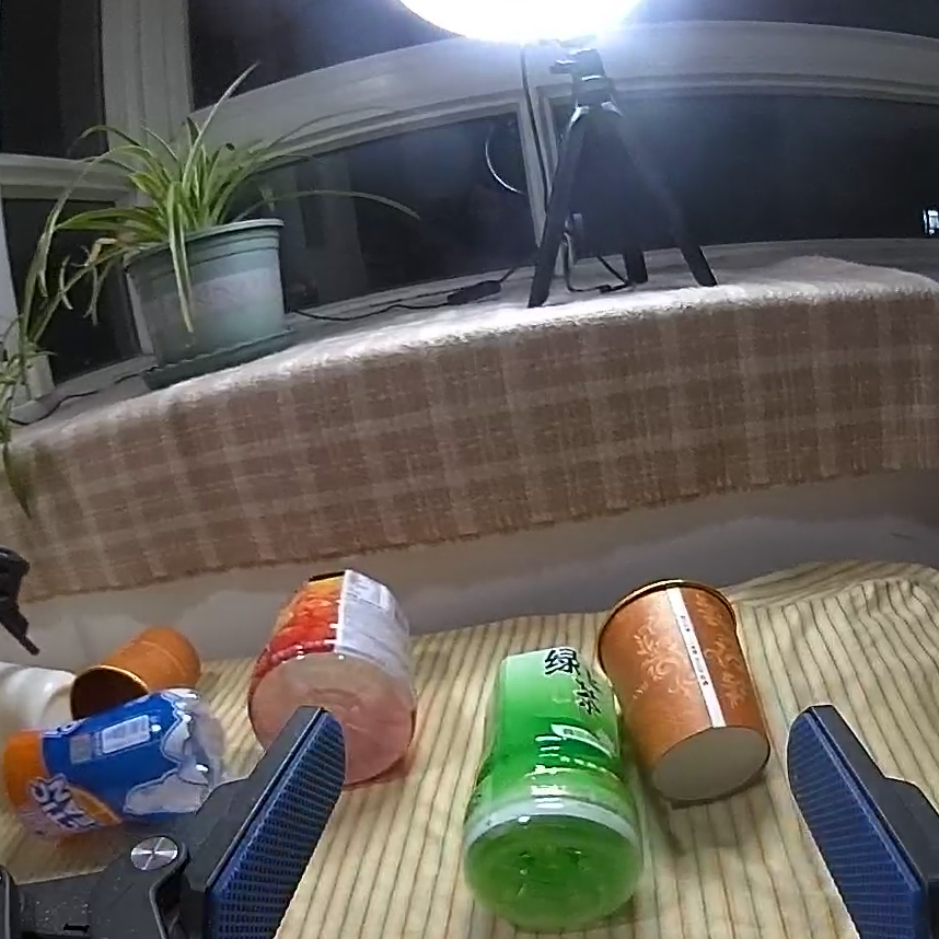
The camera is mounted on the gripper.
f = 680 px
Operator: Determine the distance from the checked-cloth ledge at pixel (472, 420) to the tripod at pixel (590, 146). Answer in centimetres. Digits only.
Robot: 22.5
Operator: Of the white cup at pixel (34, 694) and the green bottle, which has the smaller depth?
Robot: green bottle
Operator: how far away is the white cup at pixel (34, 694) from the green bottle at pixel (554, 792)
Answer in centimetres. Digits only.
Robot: 32.5
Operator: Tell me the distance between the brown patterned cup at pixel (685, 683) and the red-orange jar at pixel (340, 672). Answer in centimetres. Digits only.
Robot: 15.0
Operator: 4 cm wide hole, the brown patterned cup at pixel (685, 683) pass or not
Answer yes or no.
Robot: No
